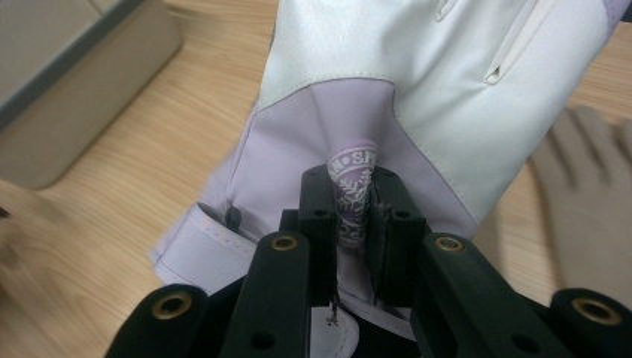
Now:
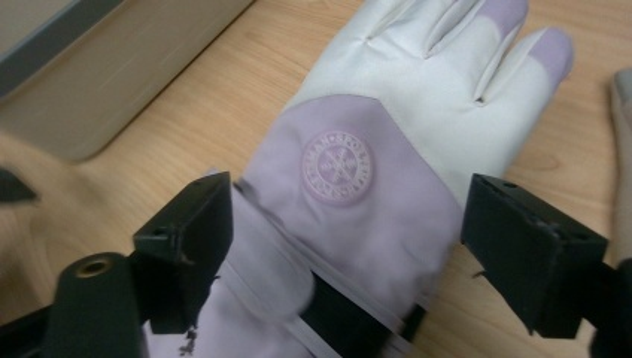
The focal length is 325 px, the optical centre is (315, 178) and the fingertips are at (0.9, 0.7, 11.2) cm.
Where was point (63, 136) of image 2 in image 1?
[27, 170]
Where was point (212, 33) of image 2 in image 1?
[142, 82]
